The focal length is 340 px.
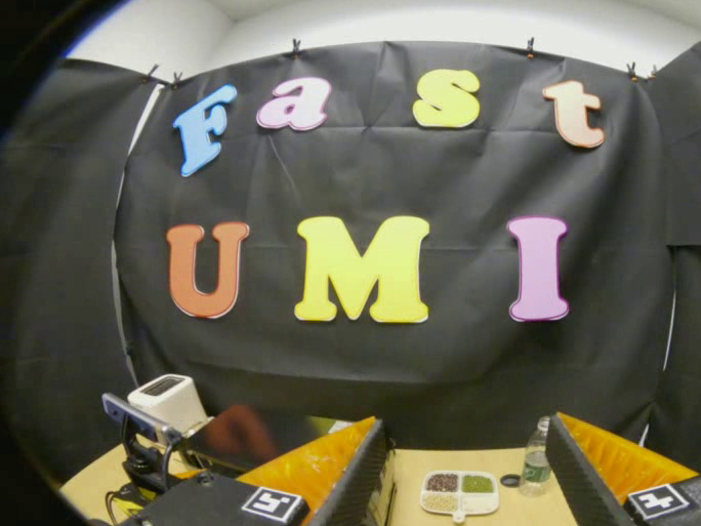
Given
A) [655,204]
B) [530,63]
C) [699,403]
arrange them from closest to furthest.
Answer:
[699,403]
[655,204]
[530,63]

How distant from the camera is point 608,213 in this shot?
67.9 cm

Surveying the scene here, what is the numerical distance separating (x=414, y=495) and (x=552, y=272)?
0.694 metres

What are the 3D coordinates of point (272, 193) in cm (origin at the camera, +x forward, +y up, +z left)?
(88.4, 21.8, 23.1)

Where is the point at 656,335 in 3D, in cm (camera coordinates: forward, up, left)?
(58.8, -22.6, -83.3)

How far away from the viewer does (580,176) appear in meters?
0.706

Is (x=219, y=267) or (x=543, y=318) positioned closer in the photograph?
(x=543, y=318)

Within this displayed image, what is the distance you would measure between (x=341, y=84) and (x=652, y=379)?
142.4 cm

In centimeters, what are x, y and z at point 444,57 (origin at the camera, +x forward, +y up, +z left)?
(86.6, 79.4, -23.3)

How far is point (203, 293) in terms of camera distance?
0.875 m

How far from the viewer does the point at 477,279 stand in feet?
2.484

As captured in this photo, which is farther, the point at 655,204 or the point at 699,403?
the point at 655,204

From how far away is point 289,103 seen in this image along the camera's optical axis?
2.965 ft

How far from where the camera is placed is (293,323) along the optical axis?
2.737 feet

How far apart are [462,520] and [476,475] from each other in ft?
0.506

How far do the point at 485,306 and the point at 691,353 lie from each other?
0.612m

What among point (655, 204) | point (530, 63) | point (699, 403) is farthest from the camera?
point (530, 63)

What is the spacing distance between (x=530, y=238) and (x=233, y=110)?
102.8cm

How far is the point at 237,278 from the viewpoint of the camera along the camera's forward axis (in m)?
0.860

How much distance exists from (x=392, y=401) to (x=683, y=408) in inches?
32.70

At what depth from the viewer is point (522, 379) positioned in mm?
698

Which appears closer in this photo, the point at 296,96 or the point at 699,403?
the point at 699,403

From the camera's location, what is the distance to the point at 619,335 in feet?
2.077
